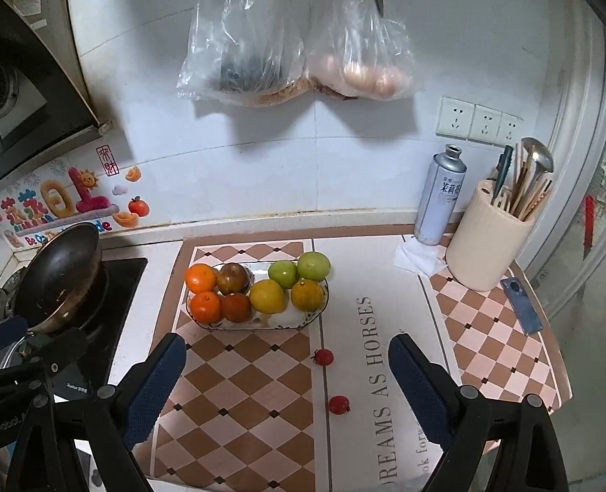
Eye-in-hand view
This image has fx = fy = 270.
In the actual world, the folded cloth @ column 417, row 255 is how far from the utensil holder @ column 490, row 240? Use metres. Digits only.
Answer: 0.185
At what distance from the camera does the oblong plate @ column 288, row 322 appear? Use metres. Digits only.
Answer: 0.466
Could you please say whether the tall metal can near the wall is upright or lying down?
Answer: The can is standing upright.
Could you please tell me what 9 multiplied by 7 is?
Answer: It is 63
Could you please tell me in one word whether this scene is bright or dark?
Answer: Bright
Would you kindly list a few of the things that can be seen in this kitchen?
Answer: Fruit, a pan, utensils and plastic bags
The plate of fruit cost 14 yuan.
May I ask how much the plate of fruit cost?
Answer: 14 yuan
